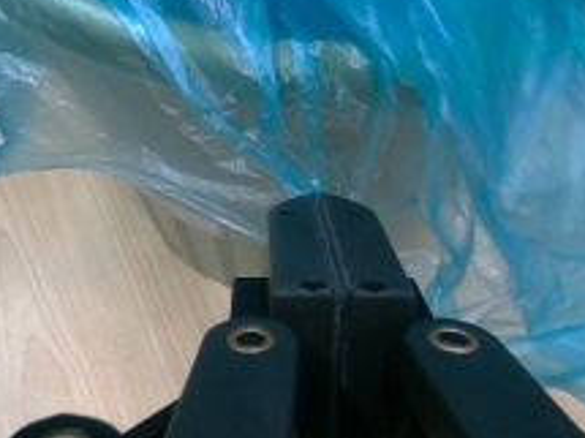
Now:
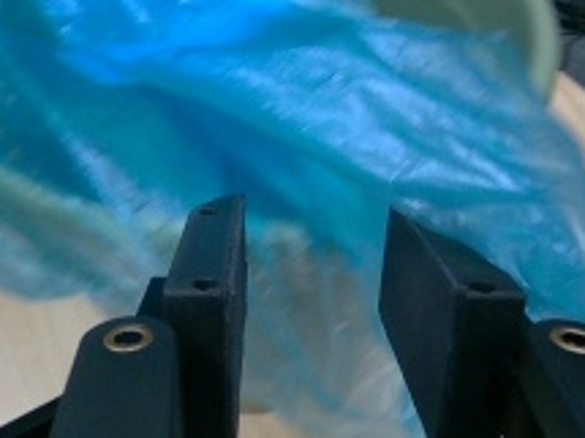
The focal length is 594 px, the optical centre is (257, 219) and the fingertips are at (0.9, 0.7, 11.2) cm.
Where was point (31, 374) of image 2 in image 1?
[45, 239]
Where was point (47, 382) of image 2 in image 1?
[63, 249]
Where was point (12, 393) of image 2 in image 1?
[23, 259]
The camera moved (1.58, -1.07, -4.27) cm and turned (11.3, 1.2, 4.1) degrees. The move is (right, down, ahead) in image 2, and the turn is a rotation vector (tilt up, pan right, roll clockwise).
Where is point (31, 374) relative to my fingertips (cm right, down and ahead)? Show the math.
Same point in image 1: (45, 239)
Lens distortion: small
With the camera's turn undone = (45, 239) rotated by (-11.3, -1.2, -4.1) degrees = (31, 376)
Disparity in y = 376 − 374 = 2 px, too small to triangulate
Estimated depth ≈ 33.0 cm
Right of the camera = (x − centre x) × depth ÷ focal length = (31 − 257) × 33.0 ÷ 594 = -12.6 cm
Down from the camera = (y − centre y) × depth ÷ focal length = (374 − 219) × 33.0 ÷ 594 = 8.6 cm
Offset = (right, down, depth) − fingertips = (-12.6, 8.6, 33.0) − (0.9, 0.7, 11.2) = (-13.5, 7.9, 21.8) cm
Is that point where the fingertips would close? no
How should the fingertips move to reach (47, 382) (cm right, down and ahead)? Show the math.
Same point in image 1: (63, 249)
Lens distortion: small
With the camera's turn undone = (63, 249) rotated by (-11.3, -1.2, -4.1) degrees = (50, 385)
Disparity in x = 50 − 47 = 3 px, too small to triangulate
Estimated depth ≈ 32.7 cm
Right of the camera = (x − centre x) × depth ÷ focal length = (47 − 257) × 32.7 ÷ 594 = -11.6 cm
Down from the camera = (y − centre y) × depth ÷ focal length = (382 − 219) × 32.7 ÷ 594 = 9.0 cm
Offset = (right, down, depth) − fingertips = (-11.6, 9.0, 32.7) − (0.9, 0.7, 11.2) = (-12.5, 8.3, 21.5) cm
Is that point where the fingertips would close? no
